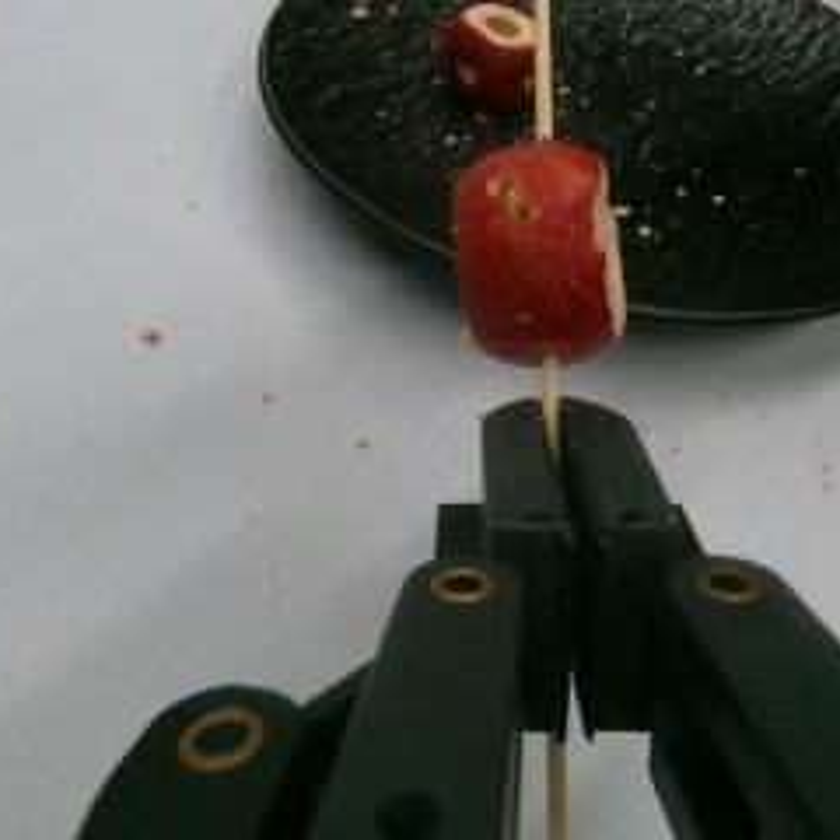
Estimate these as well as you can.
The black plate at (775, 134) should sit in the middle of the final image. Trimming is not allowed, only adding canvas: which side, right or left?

Right

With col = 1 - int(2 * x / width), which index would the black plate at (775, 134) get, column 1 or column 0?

Column 0

